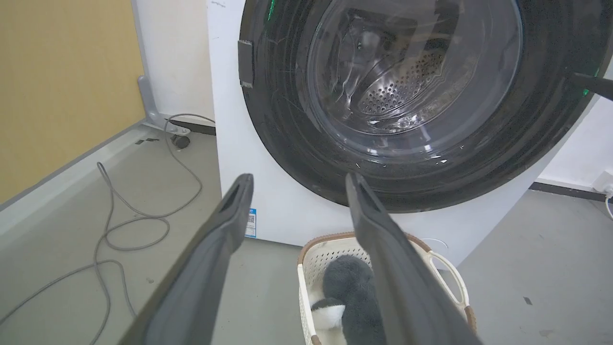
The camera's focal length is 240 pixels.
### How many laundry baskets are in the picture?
There is one laundry basket.

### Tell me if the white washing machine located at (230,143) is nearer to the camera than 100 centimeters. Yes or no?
Yes.

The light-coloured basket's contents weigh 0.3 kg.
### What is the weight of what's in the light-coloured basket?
The basket's contents weigh 0.3 kg.

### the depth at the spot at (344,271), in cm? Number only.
49.6

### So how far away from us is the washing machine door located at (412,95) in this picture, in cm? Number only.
41.0

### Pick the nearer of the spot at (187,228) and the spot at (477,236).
spot at (477,236)

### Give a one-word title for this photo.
Laundry

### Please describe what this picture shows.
A gripper with two dark fingers is in front of a white front-loading washing machine, with a light basket holding grey and white fluffy items on the floor below and a cable lying to the left.

